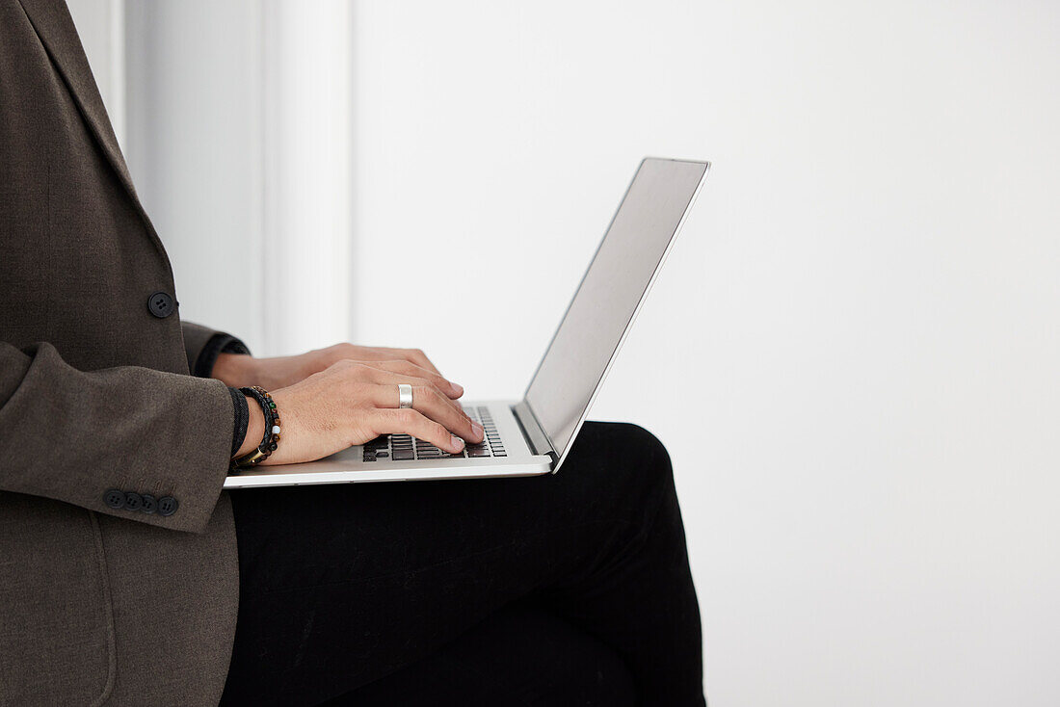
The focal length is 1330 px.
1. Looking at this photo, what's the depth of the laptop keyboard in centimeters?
95.2 centimeters.
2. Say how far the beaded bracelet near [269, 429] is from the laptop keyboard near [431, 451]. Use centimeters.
13.5 centimeters.
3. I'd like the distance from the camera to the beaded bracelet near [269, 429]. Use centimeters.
86.2 centimeters.
